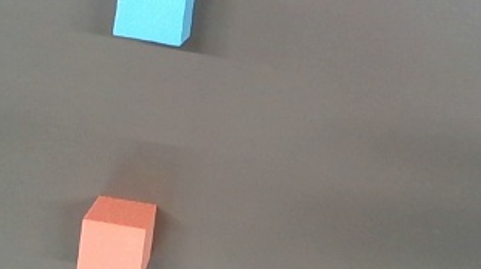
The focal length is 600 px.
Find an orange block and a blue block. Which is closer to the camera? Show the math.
Orange block: at (118, 228), depth ~ 55.8 cm
Blue block: at (155, 0), depth ~ 50.4 cm
Depths: 50.4 < 55.8
Closer: blue block
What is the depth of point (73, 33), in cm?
57.2
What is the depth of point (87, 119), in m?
0.59
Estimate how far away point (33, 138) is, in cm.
59.6
